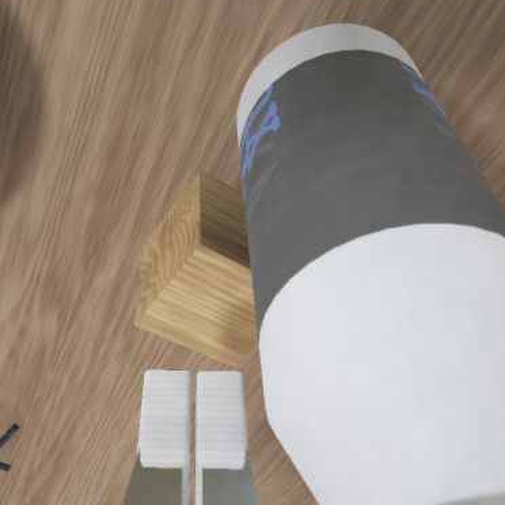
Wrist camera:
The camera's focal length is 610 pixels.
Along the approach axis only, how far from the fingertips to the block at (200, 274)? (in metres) 0.036
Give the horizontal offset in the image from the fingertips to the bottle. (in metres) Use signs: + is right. +0.027
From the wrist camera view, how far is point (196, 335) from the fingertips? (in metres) 0.042
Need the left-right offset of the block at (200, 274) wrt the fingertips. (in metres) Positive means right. +0.001
